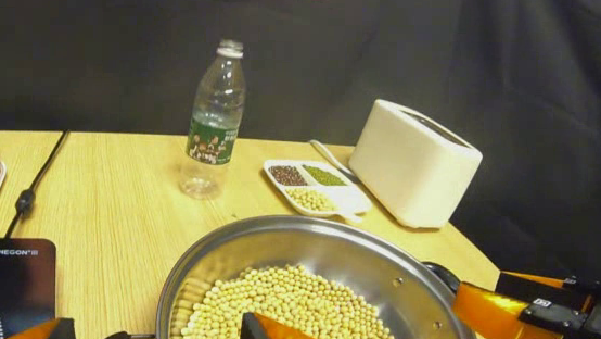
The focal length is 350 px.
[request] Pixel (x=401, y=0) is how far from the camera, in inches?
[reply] Roughly 29.9 inches.
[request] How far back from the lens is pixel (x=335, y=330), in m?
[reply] About 0.299 metres.
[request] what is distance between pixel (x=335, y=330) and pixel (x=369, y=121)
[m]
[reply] Around 0.455 metres, point to point.
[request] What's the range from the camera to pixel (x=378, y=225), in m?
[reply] It's about 0.545 metres away.
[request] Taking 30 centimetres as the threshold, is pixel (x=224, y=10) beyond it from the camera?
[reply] yes
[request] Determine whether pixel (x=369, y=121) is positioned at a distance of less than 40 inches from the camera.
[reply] yes
